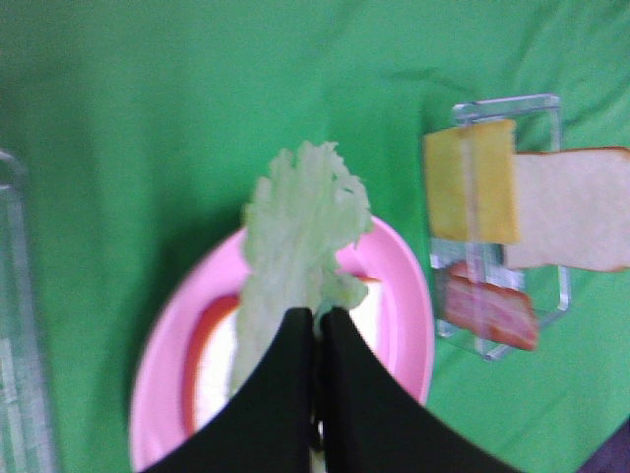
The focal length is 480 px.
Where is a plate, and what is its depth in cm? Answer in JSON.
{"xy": [381, 255], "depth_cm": 33.4}
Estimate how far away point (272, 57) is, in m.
0.303
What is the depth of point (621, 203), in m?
0.377
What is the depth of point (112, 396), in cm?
24.8
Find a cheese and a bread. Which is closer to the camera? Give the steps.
Cheese: at (469, 174), depth ≈ 35.0 cm
Bread: at (572, 191), depth ≈ 40.2 cm
Depths: 35.0 < 40.2
Closer: cheese
